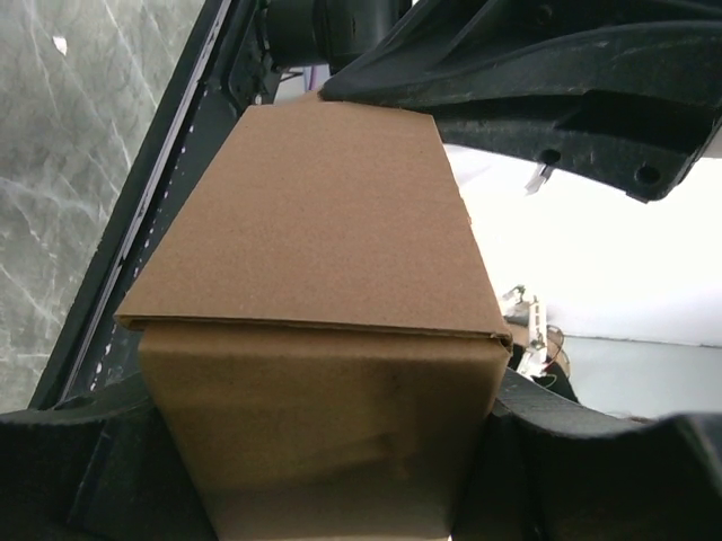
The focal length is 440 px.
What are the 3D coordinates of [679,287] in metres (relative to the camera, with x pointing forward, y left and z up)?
(1.654, -1.213, -0.056)

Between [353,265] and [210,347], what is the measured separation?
27mm

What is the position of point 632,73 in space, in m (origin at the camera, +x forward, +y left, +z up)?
(0.128, -0.080, 0.058)

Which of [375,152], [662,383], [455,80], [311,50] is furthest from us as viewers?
[662,383]

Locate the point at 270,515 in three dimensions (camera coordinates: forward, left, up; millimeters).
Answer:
(89, 18, -49)

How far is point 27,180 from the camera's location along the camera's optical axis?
0.770 feet

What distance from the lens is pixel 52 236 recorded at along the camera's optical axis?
0.250 meters

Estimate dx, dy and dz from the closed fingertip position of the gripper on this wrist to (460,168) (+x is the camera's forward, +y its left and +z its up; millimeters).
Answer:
(1082, -288, 310)

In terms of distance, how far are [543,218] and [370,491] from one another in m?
1.431

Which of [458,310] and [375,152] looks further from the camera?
[375,152]

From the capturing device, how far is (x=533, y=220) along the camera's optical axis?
1.398 m

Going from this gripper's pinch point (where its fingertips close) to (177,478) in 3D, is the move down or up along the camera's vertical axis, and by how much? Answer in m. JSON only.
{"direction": "down", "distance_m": 0.019}

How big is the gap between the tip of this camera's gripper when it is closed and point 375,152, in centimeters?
6.0

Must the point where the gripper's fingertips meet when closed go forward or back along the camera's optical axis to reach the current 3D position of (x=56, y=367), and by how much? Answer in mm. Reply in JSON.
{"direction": "forward", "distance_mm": 110}

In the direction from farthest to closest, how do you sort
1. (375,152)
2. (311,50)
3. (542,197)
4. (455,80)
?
(542,197), (311,50), (455,80), (375,152)

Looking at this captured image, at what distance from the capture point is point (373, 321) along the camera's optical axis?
0.216ft

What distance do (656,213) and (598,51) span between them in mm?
1408

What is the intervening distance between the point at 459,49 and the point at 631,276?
1.772m

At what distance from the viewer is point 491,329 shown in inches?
2.62

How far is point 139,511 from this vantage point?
6.8cm

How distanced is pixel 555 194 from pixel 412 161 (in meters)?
1.295

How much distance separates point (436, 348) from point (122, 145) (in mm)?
299

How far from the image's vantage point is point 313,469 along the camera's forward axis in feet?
0.261

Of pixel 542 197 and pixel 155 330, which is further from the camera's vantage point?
pixel 542 197

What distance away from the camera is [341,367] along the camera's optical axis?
65 millimetres

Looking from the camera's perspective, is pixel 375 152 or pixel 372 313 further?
pixel 375 152

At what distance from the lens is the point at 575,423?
0.214 feet
